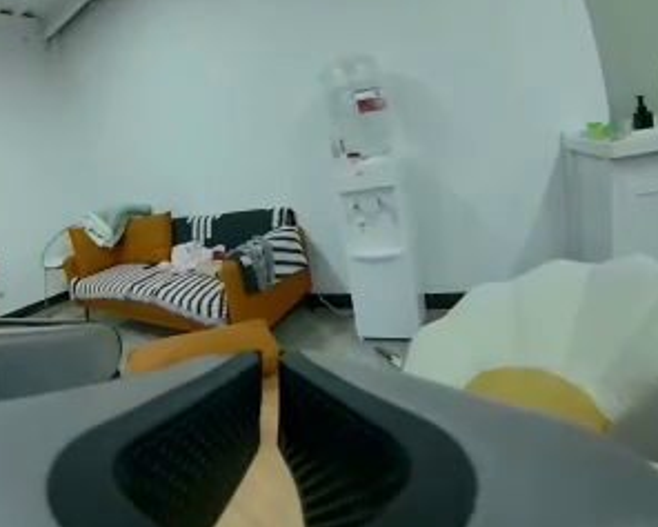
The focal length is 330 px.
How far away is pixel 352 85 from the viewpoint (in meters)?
1.29

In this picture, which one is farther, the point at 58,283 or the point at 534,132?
the point at 58,283

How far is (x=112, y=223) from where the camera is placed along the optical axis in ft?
6.75

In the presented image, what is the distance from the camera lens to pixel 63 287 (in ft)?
8.52

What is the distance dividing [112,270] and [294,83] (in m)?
1.77

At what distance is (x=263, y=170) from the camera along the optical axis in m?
1.87

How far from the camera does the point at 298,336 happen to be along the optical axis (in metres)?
1.76

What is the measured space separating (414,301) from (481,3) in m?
1.36

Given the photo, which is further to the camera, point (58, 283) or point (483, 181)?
point (58, 283)

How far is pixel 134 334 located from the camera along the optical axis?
1.94m

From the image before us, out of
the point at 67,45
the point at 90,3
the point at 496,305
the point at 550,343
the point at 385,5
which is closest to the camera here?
the point at 550,343

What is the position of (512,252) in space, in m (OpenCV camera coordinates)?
(0.879, -0.027, 1.574)

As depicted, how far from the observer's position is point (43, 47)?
6.662ft

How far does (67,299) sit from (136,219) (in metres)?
1.33

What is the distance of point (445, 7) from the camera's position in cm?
124.7

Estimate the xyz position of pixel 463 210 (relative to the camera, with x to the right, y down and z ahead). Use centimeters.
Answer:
(64.8, -23.6, 158.2)

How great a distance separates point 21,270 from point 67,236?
0.53m

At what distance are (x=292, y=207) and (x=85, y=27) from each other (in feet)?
8.12

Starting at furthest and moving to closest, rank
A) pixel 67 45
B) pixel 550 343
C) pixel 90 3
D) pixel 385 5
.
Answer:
pixel 67 45 → pixel 90 3 → pixel 385 5 → pixel 550 343

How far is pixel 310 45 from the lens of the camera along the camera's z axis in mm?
1506

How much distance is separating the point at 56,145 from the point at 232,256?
8.297ft

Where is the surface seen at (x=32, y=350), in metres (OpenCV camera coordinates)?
(-0.091, 0.033, 0.084)
